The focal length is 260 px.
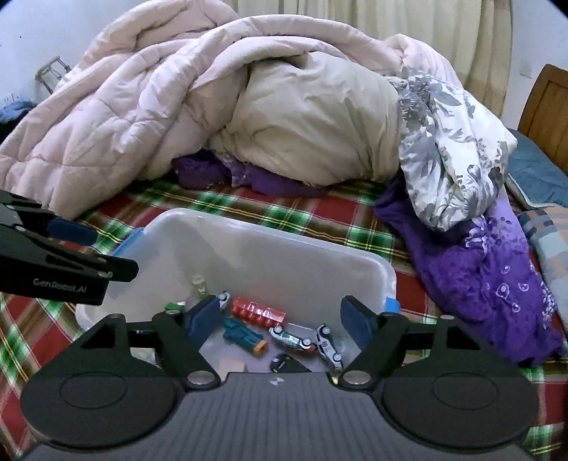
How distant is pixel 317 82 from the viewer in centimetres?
41.3

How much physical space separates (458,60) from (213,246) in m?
1.954

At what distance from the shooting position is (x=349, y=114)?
17.12 inches

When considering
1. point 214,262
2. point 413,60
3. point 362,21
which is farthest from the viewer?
point 362,21

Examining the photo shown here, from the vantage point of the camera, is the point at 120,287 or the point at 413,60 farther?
the point at 413,60

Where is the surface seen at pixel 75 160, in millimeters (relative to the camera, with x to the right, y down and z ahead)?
(-431, -160, 416)

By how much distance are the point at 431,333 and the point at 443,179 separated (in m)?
0.393

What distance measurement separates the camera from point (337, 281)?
27.4cm

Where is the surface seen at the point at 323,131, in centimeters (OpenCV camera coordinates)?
(7.8, -19.3, 45.4)

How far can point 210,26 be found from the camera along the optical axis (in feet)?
1.812

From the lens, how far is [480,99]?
127.5cm

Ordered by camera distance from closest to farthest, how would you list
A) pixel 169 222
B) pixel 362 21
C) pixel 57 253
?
pixel 57 253, pixel 169 222, pixel 362 21

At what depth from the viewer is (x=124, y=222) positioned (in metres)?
0.511

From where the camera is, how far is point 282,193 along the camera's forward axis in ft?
1.817

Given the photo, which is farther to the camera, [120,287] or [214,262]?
[214,262]

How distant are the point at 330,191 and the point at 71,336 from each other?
57.7cm

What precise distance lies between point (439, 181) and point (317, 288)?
28.1 cm

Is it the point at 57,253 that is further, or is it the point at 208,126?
the point at 208,126

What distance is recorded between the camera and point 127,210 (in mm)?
546

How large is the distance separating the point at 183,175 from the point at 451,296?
57.9 centimetres

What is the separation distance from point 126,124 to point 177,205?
21.4 cm

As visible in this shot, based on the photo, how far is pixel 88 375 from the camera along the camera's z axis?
46 mm

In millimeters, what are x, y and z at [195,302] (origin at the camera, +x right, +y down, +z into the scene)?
(-124, 95, 363)
